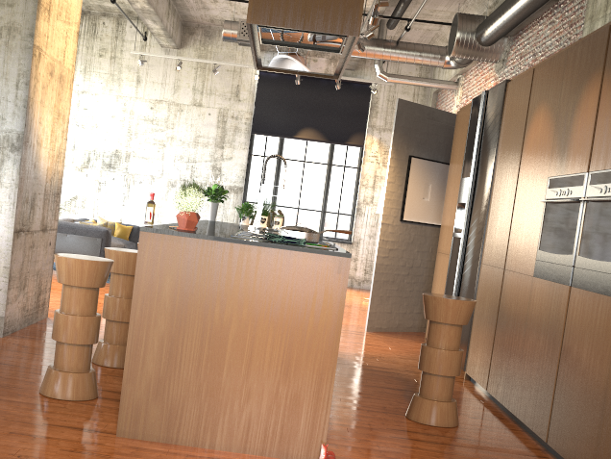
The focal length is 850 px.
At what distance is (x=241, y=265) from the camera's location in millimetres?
4966

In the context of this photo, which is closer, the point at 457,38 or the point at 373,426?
the point at 373,426

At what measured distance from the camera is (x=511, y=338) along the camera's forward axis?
23.9 feet

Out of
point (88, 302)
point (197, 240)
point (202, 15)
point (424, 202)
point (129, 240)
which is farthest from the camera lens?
point (202, 15)

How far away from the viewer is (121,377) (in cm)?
658

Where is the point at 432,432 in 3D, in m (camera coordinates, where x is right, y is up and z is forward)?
(0.92, -1.48, 6.21)

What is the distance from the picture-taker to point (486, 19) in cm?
1203

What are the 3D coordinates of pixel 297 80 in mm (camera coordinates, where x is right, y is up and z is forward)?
(-178, 3040, 17614)

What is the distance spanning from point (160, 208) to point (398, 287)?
27.2ft

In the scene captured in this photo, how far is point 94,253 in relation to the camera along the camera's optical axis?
1361 centimetres

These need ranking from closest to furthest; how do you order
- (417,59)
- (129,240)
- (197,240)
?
(197,240) < (417,59) < (129,240)

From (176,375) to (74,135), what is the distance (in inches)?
575

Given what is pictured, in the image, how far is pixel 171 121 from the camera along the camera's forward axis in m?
18.7

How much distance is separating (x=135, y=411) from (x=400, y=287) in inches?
286

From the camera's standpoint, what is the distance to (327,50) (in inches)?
220

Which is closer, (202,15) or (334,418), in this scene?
(334,418)

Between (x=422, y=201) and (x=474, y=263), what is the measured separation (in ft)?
10.1

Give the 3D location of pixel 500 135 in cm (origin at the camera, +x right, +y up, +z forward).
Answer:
(193, 93, 868)

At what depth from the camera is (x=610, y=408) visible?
16.6 ft

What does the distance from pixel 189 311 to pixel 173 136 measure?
1409 cm

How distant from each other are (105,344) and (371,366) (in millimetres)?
2982

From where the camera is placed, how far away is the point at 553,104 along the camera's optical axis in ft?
23.1
